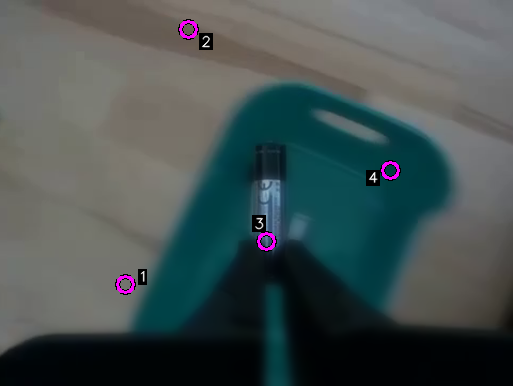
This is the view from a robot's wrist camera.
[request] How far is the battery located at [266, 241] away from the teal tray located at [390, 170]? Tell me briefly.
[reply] My estimate is 4.4 inches.
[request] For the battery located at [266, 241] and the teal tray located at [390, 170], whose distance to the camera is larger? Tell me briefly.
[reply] the teal tray
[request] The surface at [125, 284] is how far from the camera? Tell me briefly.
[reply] 8.2 inches from the camera.
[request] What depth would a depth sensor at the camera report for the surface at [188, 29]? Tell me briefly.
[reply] 9.0 inches.
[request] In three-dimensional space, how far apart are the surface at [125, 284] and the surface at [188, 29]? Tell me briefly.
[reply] They're about 6.7 inches apart.
